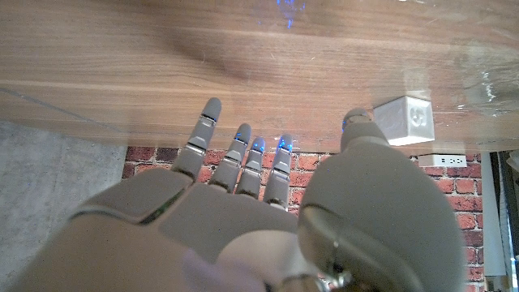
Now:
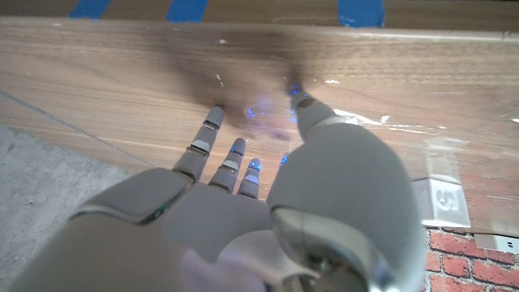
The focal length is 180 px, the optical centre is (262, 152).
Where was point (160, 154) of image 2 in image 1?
[91, 100]
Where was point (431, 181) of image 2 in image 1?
[407, 98]
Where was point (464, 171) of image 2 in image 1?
[445, 78]
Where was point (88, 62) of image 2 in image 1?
out of view
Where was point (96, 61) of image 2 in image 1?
out of view
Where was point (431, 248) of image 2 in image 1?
hidden
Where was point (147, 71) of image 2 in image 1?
out of view
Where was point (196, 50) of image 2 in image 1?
out of view
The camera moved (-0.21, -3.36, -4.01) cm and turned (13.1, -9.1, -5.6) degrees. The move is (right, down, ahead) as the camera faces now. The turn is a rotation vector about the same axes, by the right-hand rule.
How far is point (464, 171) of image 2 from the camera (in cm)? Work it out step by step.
Match in image 1: (445, 78)
Lens distortion: small, but non-square pixels can throw off triangulation
Depth by eye ≈ 22.2 cm
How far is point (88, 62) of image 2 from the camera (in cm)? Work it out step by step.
Match in image 1: out of view, so can't triangulate
Depth by eye ≈ 15.0 cm
